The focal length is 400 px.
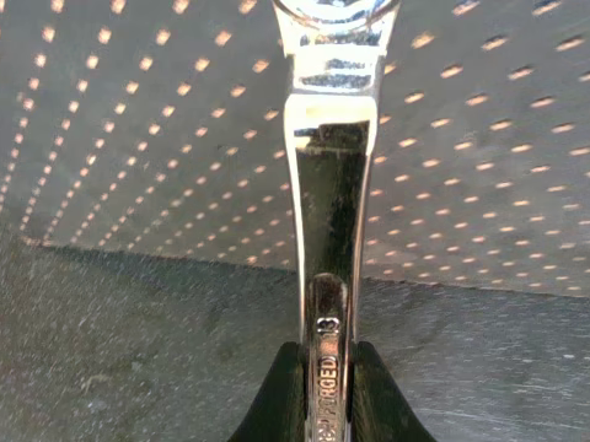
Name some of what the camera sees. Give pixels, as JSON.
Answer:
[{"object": "wrench", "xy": [328, 184]}]

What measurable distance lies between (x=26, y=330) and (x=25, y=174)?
0.433 ft

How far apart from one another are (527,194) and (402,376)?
14.6 centimetres

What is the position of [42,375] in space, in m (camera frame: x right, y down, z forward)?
(-0.188, 0.115, 0.306)

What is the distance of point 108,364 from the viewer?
30.3 centimetres

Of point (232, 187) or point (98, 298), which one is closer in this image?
point (232, 187)

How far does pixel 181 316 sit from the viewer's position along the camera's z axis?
313 millimetres

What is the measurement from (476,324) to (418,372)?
5.5 cm

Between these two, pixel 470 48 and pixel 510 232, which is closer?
pixel 470 48

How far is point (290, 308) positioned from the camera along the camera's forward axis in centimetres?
30.4

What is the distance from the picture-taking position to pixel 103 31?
0.563 ft

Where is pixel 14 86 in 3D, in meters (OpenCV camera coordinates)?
(-0.141, -0.068, 0.208)

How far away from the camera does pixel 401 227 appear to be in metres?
0.246

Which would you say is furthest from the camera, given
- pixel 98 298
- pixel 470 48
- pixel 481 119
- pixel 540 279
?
pixel 98 298

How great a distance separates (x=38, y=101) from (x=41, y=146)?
41 millimetres

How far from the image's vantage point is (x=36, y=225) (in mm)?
337

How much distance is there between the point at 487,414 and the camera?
9.86 inches

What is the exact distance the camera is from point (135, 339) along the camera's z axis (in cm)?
30.9
